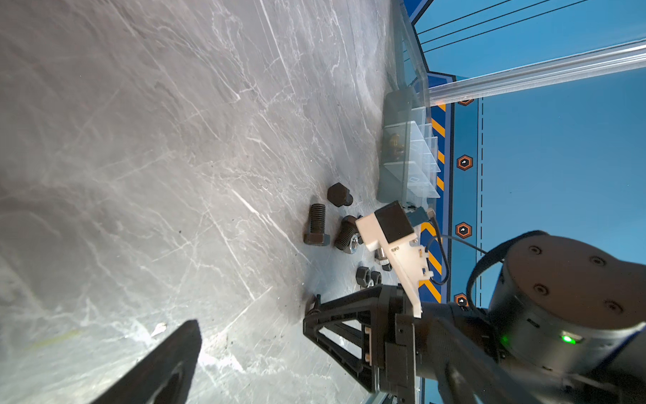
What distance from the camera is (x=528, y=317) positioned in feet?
0.46

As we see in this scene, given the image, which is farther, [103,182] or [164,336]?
[164,336]

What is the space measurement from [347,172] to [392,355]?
0.673 feet

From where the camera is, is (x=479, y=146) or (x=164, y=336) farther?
(x=479, y=146)

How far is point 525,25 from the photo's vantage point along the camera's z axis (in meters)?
0.54

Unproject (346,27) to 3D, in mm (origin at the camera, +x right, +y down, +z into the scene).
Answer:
(31, -217, 315)

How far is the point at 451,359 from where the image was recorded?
8.8 cm

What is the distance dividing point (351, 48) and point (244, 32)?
0.19m

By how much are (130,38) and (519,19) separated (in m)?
0.73

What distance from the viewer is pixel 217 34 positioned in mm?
162

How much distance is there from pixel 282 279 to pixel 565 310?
0.625ft

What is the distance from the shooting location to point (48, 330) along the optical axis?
0.329 feet

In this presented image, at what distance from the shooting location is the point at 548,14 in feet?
1.68

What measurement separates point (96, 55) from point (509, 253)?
25.4 centimetres

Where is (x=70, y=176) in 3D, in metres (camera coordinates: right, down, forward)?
(-0.114, -0.011, 0.104)

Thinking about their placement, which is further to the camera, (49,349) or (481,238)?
(481,238)

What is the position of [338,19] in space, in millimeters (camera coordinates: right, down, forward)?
(19, -217, 299)

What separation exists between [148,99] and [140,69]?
0.048 ft

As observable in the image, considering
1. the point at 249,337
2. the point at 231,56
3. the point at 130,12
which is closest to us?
the point at 130,12

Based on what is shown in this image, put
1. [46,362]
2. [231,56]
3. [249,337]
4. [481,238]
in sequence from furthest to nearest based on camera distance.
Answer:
[481,238]
[249,337]
[231,56]
[46,362]

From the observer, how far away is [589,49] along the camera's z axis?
0.59m

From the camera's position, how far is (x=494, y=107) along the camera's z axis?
73.6 centimetres

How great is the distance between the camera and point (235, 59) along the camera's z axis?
0.17 meters
